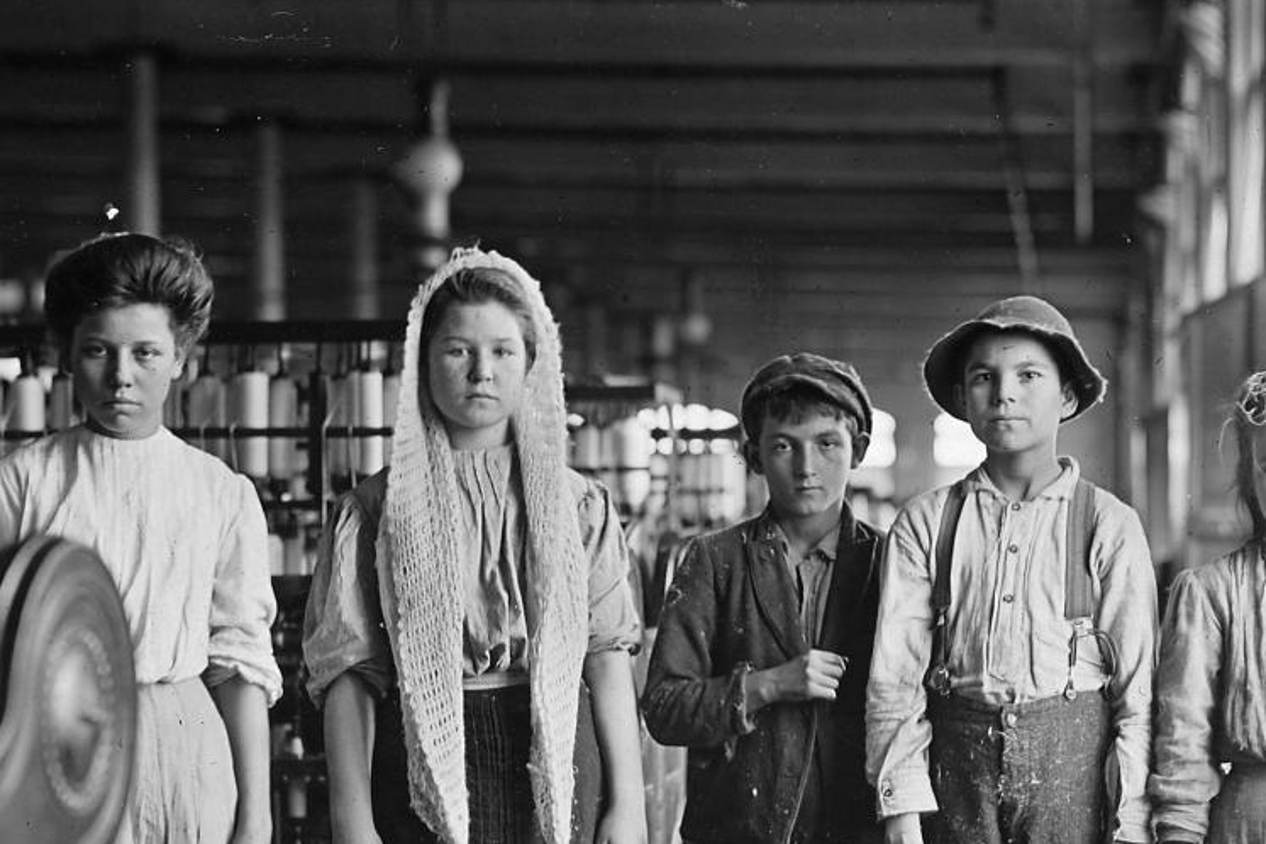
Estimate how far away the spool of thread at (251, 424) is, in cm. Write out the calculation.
Opposite edges: (253, 370), (251, 478)
True span ≈ 25.5 cm
Apparent span = sqrt((253 - 251)^2 + (478 - 370)^2) = 108 px
Focal length ≈ 2010 px
Distance = focal length * true span / apparent span = 2010 * 25.5 / 108 = 474.6 cm
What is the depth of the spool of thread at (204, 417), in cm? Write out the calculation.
Opposite edges: (206, 372), (206, 451)
True span ≈ 19.1 cm
Apparent span = 451 - 372 = 79 px
Distance = focal length * true span / apparent span = 2010 * 19.1 / 79 = 486.0 cm
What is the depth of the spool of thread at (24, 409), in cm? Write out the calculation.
Opposite edges: (28, 373), (25, 437)
True span ≈ 14.6 cm
Apparent span = sqrt((28 - 25)^2 + (437 - 373)^2) = 64 px
Distance = focal length * true span / apparent span = 2010 * 14.6 / 64 = 458.5 cm
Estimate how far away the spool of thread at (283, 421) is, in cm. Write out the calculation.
Opposite edges: (286, 375), (285, 481)
True span ≈ 25.1 cm
Apparent span = sqrt((286 - 285)^2 + (481 - 375)^2) = 106 px
Distance = focal length * true span / apparent span = 2010 * 25.1 / 106 = 476.0 cm
